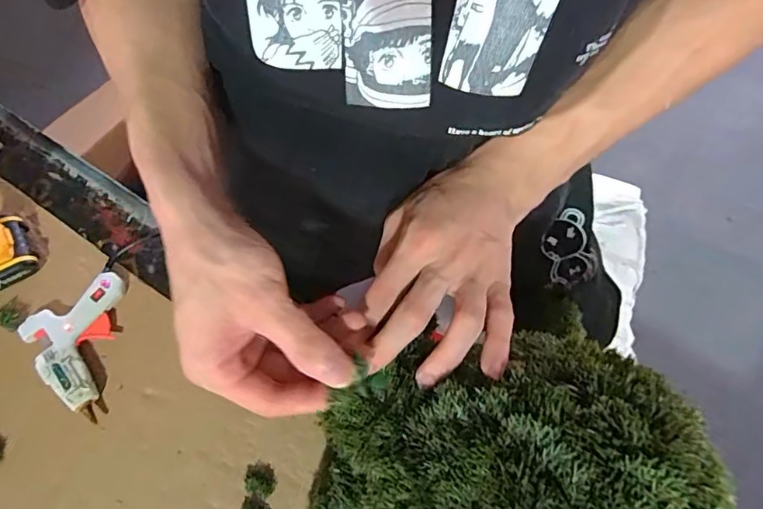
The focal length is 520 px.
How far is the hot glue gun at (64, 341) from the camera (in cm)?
56.4
